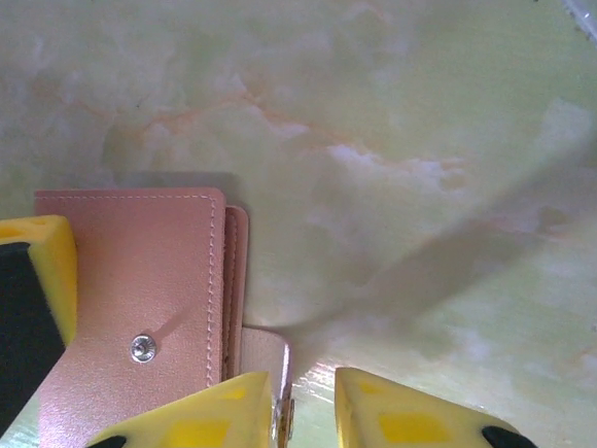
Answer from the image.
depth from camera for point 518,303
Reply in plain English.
Maybe 117 millimetres.

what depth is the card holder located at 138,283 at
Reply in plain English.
138 millimetres or so.

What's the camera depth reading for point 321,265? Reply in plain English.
Depth: 130 millimetres.

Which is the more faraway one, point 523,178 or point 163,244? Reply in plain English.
Point 163,244, by depth.

